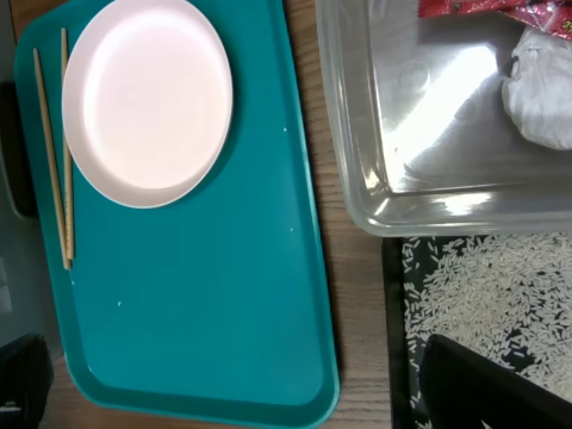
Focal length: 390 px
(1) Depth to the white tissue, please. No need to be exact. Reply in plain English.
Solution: Looks like 21 cm.
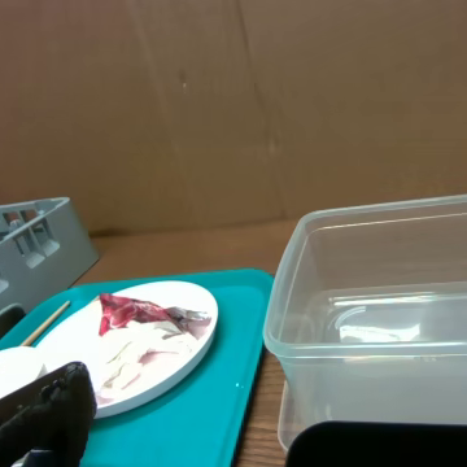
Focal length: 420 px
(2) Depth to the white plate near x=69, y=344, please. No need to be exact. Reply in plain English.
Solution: Looks like 43 cm.
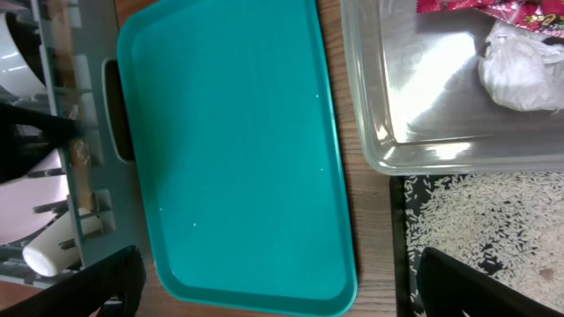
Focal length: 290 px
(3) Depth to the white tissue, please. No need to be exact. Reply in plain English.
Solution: Looks like 20 cm.
